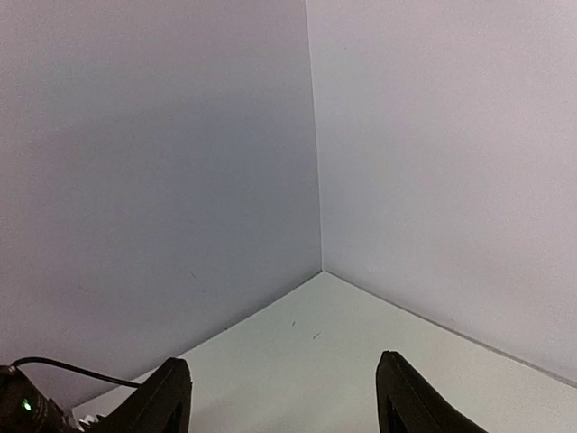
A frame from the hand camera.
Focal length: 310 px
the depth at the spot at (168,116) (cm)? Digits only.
47.4
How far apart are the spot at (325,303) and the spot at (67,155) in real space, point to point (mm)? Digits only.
614
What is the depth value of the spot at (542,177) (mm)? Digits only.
366
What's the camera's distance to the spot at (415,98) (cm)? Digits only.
49.6
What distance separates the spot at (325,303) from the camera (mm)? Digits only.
711
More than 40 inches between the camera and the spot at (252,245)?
No
